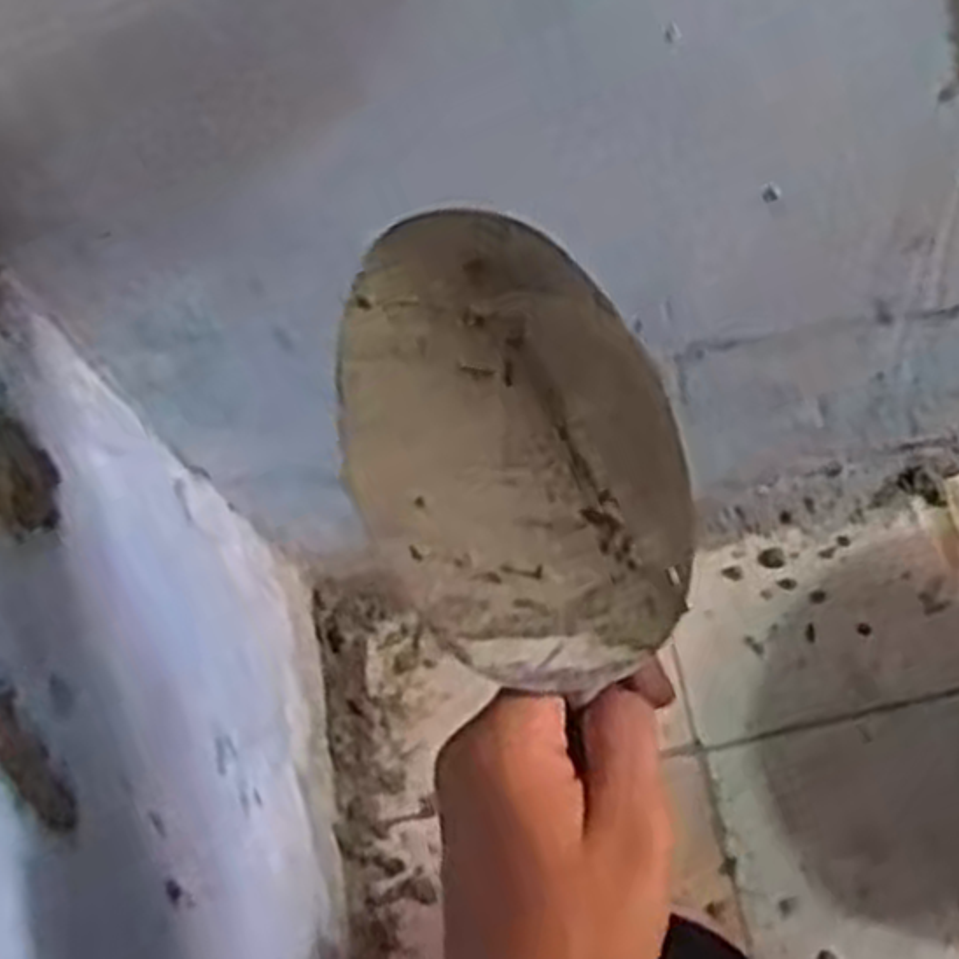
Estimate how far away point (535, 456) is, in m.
0.42
